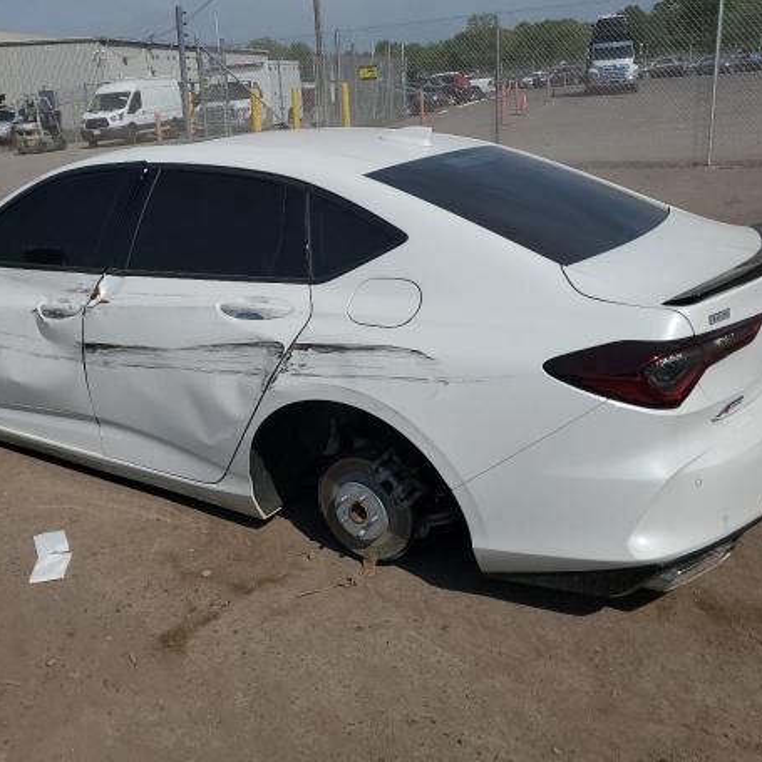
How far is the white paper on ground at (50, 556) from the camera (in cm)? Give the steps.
Edges: (50, 531), (50, 581)
Actual span ≈ 20.6 cm
Apparent span = 581 - 531 = 50 px
Focal length ≈ 910 px
Distance from the camera = focal length × actual span / apparent span = 910 × 20.6 / 50 = 374.9 cm
